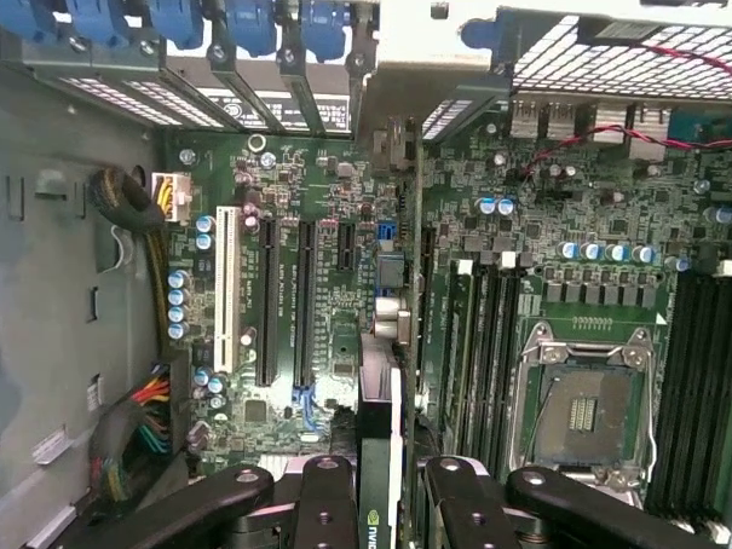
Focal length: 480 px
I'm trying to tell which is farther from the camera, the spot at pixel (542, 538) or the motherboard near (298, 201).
motherboard near (298, 201)
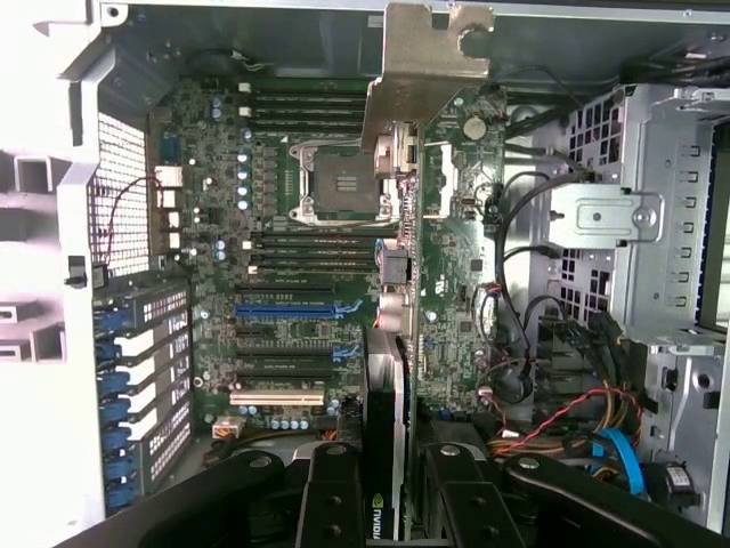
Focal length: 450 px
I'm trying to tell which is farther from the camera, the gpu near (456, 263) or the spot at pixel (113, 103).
gpu near (456, 263)
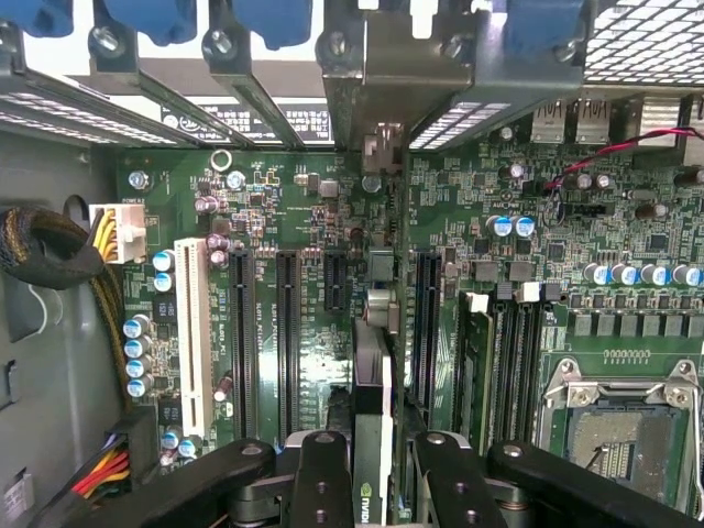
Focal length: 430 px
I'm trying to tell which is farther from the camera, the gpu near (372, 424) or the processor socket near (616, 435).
processor socket
